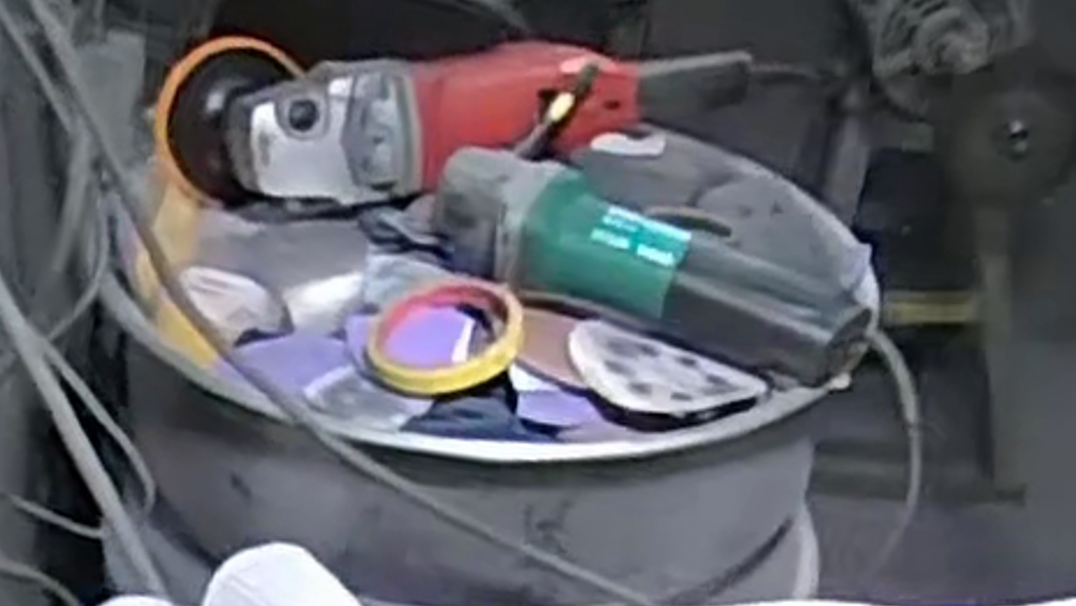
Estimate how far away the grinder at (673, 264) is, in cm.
98.2
